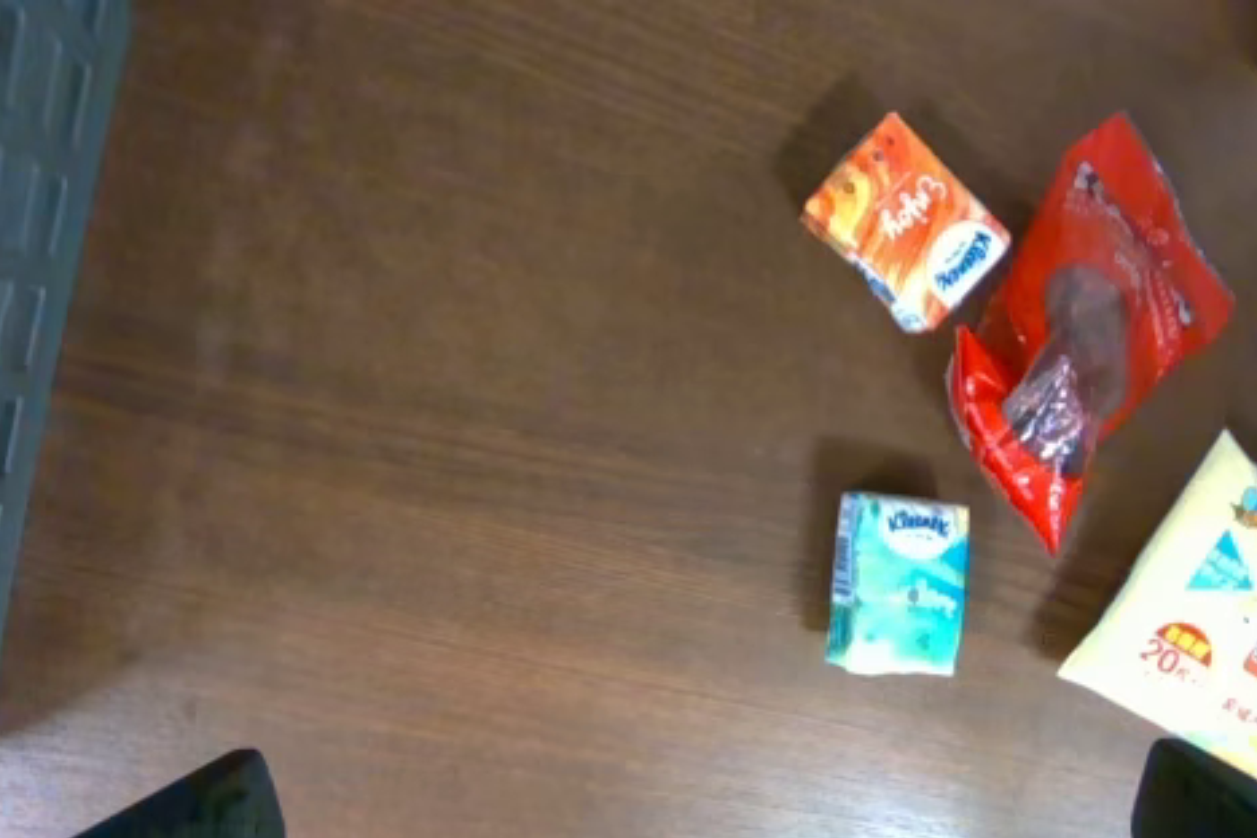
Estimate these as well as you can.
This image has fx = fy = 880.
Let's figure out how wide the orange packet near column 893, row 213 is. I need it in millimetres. Probably around 72 mm.
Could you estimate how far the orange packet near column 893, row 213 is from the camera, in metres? About 0.351 m from the camera.
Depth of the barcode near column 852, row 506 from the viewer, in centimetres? The camera is 37.0 cm from the barcode near column 852, row 506.
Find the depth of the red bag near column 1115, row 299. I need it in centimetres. Approximately 36.5 cm.
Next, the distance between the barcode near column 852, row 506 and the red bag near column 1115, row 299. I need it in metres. About 0.141 m, straight-line.
